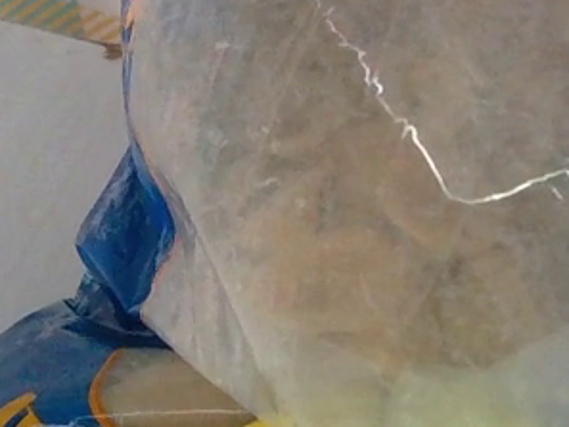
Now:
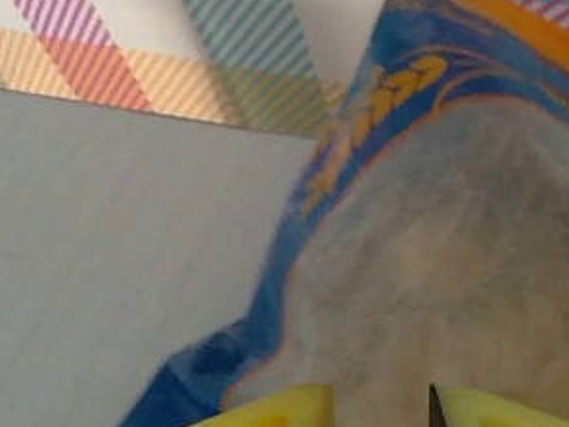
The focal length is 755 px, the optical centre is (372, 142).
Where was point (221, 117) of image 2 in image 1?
out of view
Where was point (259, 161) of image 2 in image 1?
[0, 50]
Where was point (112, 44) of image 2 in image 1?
out of view
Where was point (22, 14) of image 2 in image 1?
out of view
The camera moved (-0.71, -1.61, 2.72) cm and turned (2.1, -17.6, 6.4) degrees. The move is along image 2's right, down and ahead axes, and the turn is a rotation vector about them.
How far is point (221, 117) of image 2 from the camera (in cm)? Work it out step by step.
Match in image 1: out of view, so can't triangulate
Depth by eye ~ 59.9 cm
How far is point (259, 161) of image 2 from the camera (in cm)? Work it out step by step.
Match in image 1: (0, 50)
Lens distortion: small
Without the rotation = (0, 50) rotated by (-2.1, 17.6, -6.4) degrees = (252, 111)
Shift in y = 111 - 161 = -50 px
Pixels from centre = 111 - 142 = -31 px
Depth = (focal length * move down - pixels from centre * move ahead) / shift = (755 * (-1.61) - (-31) * 2.72) / (-50) = (-1215.55 - (-84.32)) / (-50) = -1131.23 / (-50) = 22.6 cm
